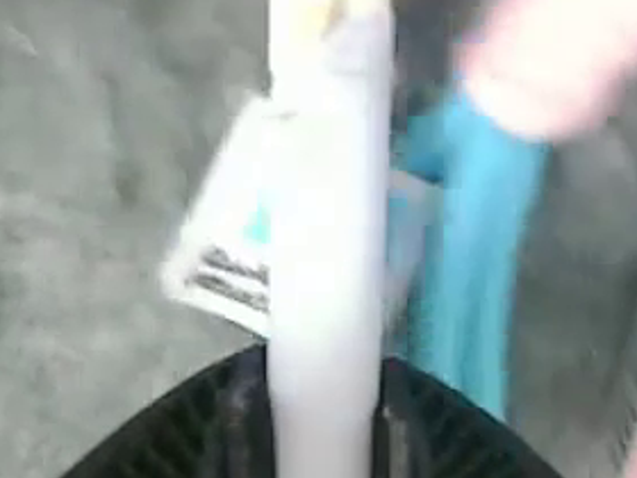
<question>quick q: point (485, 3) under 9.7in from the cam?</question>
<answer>Yes</answer>
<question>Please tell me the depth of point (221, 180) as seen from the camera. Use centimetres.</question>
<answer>12.4cm or so.</answer>
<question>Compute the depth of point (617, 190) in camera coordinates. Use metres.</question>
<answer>It's about 0.124m away.</answer>
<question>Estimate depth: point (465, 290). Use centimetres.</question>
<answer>I'd say 12.2cm.</answer>
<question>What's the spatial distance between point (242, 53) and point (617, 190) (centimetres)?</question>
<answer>roughly 4.8cm</answer>
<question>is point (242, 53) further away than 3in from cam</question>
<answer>Yes</answer>
